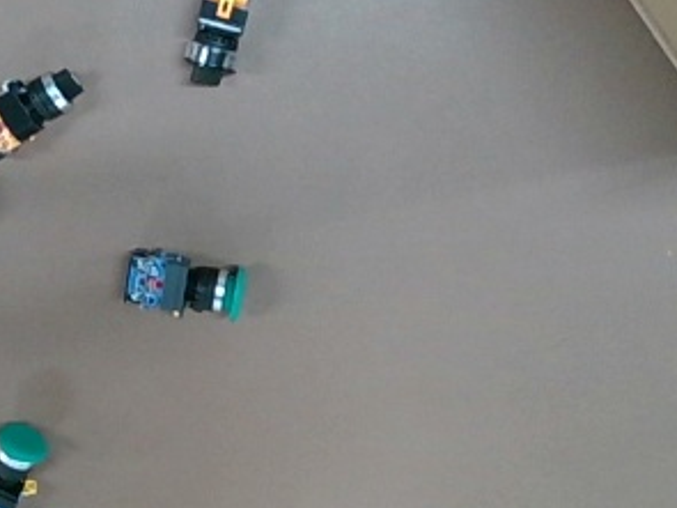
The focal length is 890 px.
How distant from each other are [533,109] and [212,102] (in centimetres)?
21.2

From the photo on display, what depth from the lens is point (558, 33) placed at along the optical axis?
1.952 ft

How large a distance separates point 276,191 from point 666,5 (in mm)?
263

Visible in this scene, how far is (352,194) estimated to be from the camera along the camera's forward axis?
1.992 ft

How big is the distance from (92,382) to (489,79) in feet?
1.12

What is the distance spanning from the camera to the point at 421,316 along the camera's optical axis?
0.63 meters

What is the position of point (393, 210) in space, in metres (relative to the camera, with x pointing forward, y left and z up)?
(0.613, -0.036, 0.030)

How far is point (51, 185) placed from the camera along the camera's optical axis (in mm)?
583

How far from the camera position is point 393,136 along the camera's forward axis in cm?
60.0

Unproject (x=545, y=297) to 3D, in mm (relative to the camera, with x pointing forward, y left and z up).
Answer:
(639, -140, -29)

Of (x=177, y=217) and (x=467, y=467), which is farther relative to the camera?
(x=467, y=467)

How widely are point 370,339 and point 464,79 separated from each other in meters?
0.19

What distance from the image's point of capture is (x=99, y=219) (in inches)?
23.32

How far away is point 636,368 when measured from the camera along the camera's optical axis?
0.66 metres

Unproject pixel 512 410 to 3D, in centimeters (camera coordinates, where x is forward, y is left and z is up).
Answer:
(65.8, -12.1, -11.0)

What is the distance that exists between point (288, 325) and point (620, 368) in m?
0.23

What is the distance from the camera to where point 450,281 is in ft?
2.07

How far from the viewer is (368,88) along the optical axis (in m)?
0.59

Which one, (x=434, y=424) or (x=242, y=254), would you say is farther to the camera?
(x=434, y=424)

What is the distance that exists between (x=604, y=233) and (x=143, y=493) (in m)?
0.37

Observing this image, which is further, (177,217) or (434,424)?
(434,424)
